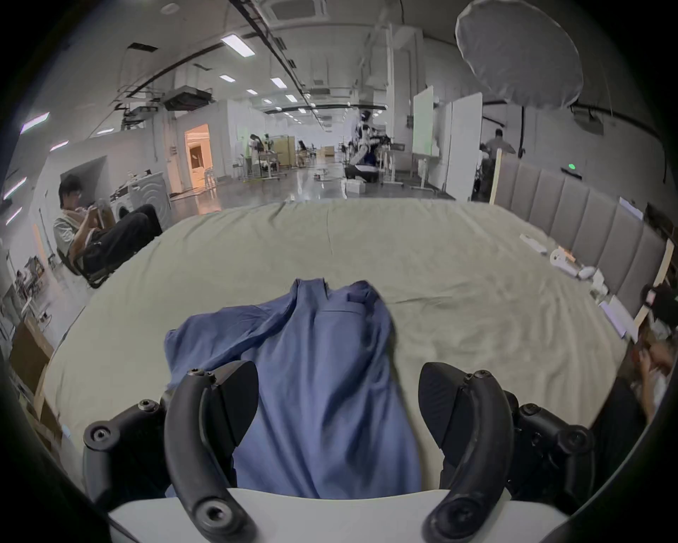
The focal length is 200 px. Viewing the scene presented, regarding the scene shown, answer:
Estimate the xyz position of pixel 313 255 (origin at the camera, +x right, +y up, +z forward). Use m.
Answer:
(-0.064, 0.043, 0.499)

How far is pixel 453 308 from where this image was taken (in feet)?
1.095

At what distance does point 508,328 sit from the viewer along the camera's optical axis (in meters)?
0.279

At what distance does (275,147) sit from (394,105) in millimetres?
3915

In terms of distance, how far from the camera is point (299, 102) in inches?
205.85

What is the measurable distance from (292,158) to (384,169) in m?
3.185

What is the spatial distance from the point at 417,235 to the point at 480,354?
434mm

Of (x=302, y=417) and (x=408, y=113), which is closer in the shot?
(x=302, y=417)

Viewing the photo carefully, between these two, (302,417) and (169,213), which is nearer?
(302,417)

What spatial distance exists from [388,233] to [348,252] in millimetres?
182

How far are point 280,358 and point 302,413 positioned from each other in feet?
0.265

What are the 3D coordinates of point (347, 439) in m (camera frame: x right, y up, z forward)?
(0.008, -0.172, 0.161)

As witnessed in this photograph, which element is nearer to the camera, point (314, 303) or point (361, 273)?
point (314, 303)

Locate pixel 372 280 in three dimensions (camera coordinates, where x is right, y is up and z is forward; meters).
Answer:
(0.068, -0.017, 0.409)

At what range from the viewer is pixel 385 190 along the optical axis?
3.324 metres

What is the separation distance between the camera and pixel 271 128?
555.0 cm

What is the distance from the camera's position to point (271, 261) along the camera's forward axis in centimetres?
47.5

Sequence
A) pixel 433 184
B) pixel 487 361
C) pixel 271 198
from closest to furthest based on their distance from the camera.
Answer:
pixel 487 361
pixel 271 198
pixel 433 184

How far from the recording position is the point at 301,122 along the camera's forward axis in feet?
18.277

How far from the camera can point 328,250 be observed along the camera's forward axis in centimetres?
51.7

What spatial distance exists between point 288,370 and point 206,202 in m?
4.570

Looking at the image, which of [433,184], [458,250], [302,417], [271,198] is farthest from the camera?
[433,184]

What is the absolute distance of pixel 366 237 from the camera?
1.911 feet
